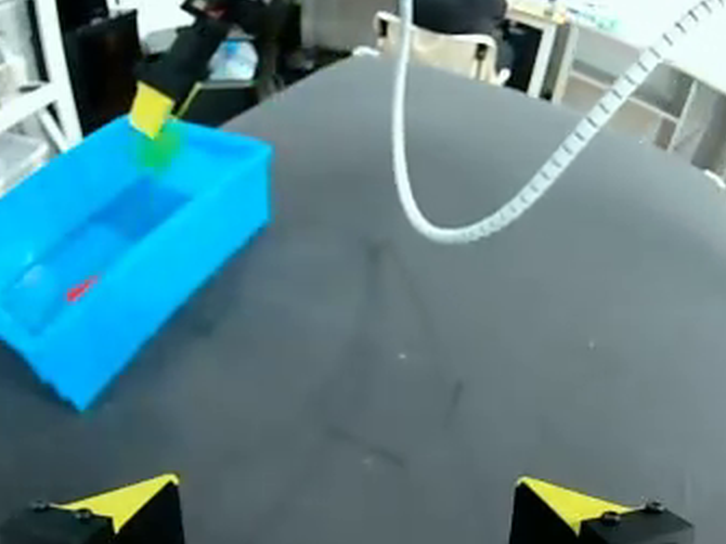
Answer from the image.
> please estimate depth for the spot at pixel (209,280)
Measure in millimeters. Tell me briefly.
The spot at pixel (209,280) lies at roughly 324 millimeters from the camera.
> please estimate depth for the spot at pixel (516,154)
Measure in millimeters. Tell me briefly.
The spot at pixel (516,154) lies at roughly 529 millimeters from the camera.
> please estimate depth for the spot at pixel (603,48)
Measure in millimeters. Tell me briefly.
The spot at pixel (603,48) lies at roughly 2250 millimeters from the camera.
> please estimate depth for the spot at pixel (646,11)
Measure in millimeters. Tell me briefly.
The spot at pixel (646,11) lies at roughly 1862 millimeters from the camera.
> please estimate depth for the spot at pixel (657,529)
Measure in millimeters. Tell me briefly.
The spot at pixel (657,529) lies at roughly 62 millimeters from the camera.
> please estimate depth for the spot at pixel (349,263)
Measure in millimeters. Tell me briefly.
The spot at pixel (349,263) lies at roughly 352 millimeters from the camera.
